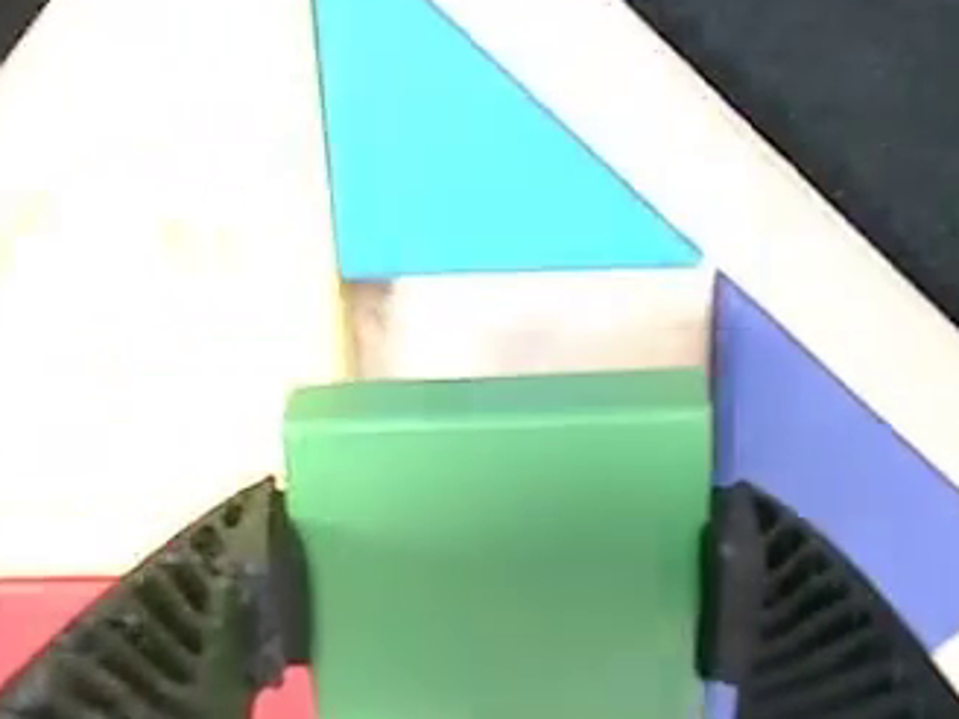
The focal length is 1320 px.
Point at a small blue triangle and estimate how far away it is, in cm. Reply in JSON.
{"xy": [454, 173], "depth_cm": 13.0}
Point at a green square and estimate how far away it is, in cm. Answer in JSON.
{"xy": [501, 530], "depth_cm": 11.8}
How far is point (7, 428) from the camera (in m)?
0.14
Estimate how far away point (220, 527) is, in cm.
11.9
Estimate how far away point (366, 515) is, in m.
0.12
